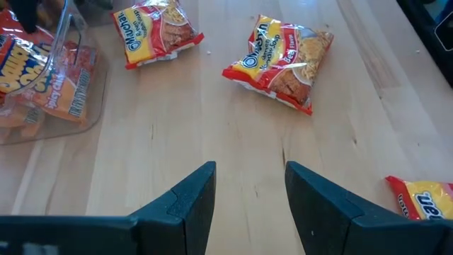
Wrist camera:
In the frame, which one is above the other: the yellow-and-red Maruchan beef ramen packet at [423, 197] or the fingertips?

the fingertips

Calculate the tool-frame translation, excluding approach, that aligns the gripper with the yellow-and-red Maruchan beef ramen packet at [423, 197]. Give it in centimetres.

right: 17.9 cm, down: 8.1 cm

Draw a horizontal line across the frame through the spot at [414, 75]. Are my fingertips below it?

yes

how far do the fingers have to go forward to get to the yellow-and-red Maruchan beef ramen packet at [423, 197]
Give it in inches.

3.5 in

